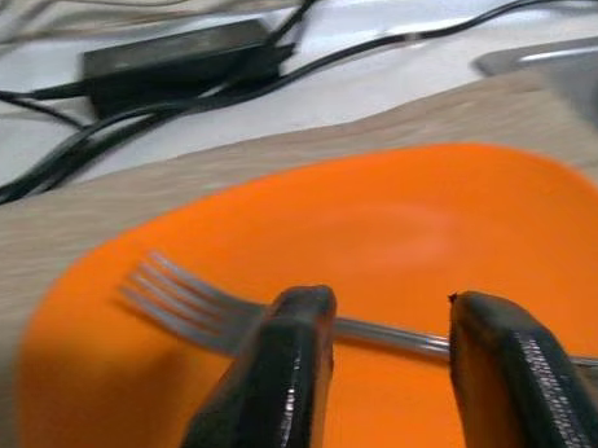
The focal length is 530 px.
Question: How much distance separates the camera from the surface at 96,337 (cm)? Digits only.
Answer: 19.2

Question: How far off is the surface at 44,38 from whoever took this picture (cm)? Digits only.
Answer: 38.6

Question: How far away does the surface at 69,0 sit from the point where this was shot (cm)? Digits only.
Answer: 37.6

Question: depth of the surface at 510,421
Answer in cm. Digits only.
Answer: 6.2

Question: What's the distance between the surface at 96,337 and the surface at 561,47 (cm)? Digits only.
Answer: 35.8

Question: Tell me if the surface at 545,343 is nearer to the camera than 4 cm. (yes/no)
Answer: no

